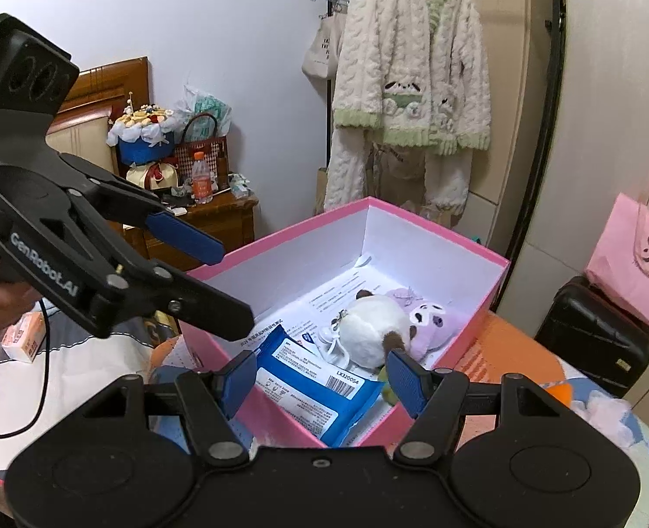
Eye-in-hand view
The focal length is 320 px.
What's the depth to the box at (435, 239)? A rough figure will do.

38 centimetres.

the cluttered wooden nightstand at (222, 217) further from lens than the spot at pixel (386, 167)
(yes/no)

No.

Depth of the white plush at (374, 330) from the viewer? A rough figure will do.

28 centimetres.

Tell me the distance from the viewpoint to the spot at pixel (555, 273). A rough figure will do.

86 centimetres.

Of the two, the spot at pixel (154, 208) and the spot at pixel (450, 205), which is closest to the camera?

The spot at pixel (154, 208).

